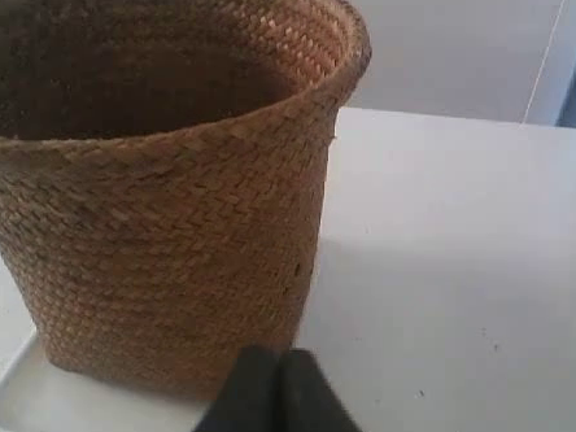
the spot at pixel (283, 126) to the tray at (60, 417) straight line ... 11.1 inches
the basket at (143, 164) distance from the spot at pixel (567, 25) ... 37.4 inches
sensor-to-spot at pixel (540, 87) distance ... 43.3 inches
